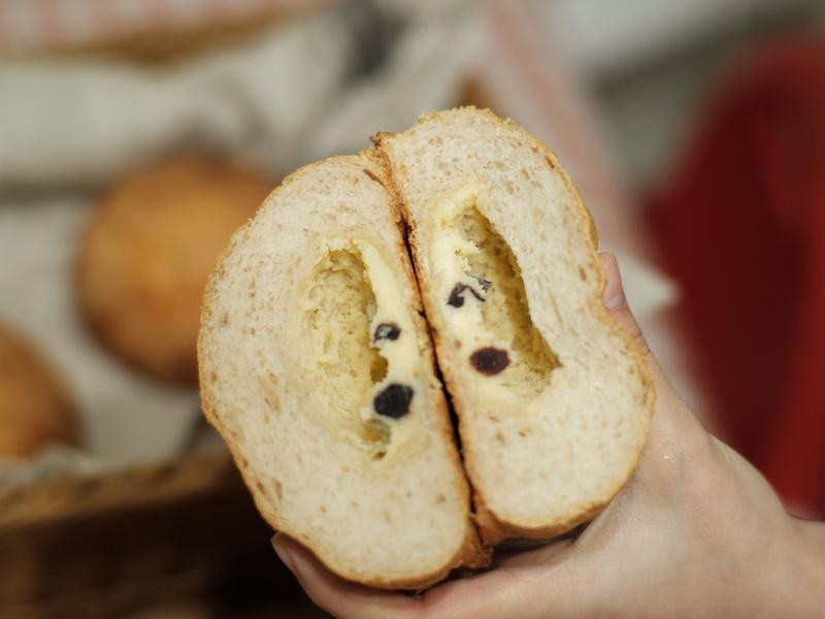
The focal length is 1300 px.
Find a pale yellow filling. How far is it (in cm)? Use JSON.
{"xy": [355, 347], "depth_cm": 31.5}
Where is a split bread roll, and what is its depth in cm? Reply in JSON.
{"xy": [375, 372], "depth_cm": 31.3}
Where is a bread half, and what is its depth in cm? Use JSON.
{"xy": [520, 322], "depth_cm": 30.9}
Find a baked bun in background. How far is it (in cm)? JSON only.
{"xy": [161, 257], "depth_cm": 48.7}
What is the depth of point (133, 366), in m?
0.509
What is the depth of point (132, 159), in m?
0.534
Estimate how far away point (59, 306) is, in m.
0.531
